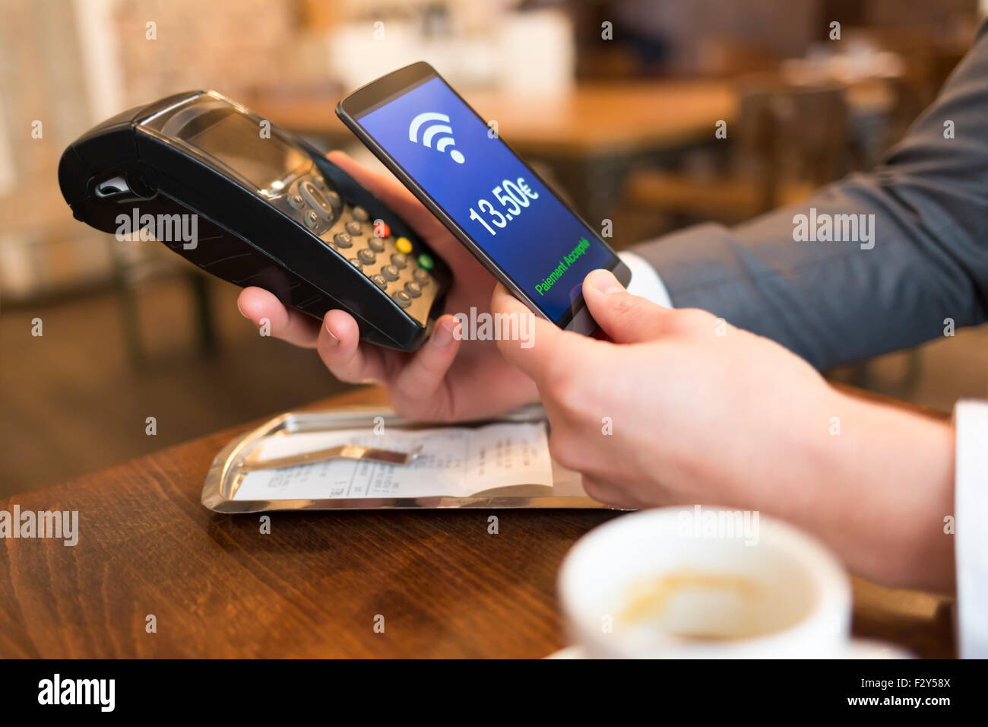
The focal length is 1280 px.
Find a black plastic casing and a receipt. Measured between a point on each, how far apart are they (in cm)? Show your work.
Black plastic casing: at (242, 222), depth ~ 52.0 cm
Receipt: at (417, 477), depth ~ 53.5 cm
Gap in the image plane ~ 12.6 cm
Depth gap = 53.5 - 52.0 = 1.5 cm
Straight-line distance = sqrt(gap in the image plane**2 + depth gap**2) = sqrt(12.6**2 + 1.5**2) = 12.7 cm
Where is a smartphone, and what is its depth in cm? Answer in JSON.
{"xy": [480, 191], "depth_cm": 53.9}
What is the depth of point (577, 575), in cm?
35.0
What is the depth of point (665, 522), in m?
0.37
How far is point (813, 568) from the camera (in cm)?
35.1
